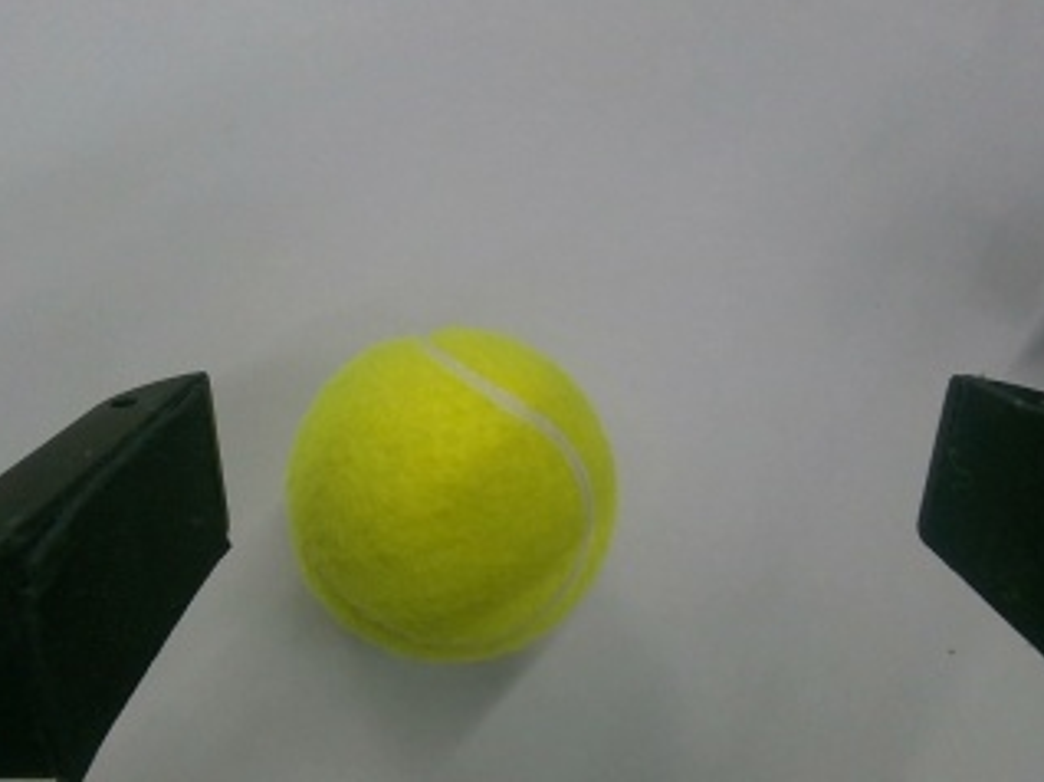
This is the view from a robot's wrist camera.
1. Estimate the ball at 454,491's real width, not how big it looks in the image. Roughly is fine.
6 centimetres.
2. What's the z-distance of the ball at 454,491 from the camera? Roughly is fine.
12 centimetres.
